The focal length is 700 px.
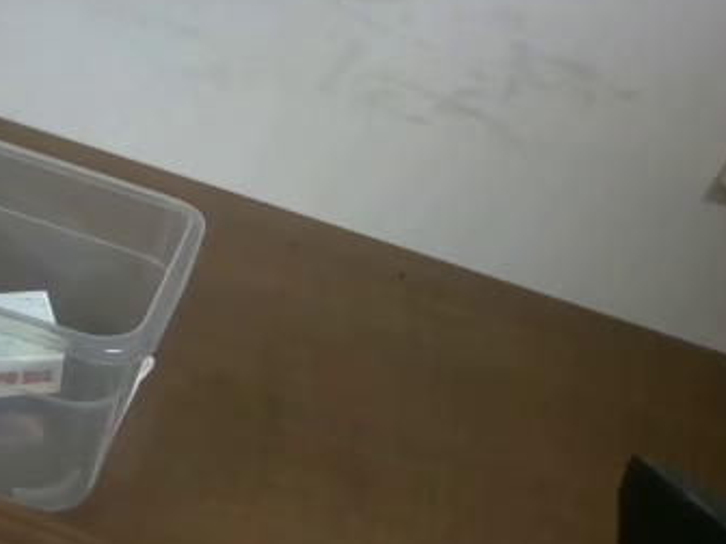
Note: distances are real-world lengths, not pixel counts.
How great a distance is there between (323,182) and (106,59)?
0.719ft

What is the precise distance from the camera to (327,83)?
0.60 m

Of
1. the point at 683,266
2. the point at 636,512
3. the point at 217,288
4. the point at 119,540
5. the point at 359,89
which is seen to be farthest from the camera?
the point at 683,266

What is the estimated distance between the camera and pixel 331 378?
1.428ft

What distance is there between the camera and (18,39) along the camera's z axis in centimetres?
55.9

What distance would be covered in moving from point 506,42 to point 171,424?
416mm

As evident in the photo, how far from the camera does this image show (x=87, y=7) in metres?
0.55

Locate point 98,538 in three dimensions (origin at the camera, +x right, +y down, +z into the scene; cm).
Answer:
(-10.9, 11.1, 27.7)

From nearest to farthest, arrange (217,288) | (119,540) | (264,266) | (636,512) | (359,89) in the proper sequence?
(636,512), (119,540), (217,288), (264,266), (359,89)

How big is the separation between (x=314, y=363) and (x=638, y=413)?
9.81 inches

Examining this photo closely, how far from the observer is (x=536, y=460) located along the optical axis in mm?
445

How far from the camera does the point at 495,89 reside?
0.61m

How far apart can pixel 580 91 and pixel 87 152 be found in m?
0.42

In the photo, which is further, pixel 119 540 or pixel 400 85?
pixel 400 85

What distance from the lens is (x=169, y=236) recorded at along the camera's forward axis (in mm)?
332

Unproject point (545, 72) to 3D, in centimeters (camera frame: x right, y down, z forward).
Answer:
(14.4, -16.4, 60.5)

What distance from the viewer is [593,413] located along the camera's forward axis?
0.52 meters

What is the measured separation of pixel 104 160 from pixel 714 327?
58.0 centimetres

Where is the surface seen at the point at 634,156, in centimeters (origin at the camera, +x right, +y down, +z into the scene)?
(22.3, -9.8, 64.2)

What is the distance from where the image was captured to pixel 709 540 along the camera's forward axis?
0.08 m

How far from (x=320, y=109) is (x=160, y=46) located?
147 millimetres

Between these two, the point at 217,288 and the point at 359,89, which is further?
the point at 359,89

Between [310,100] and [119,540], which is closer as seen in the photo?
[119,540]
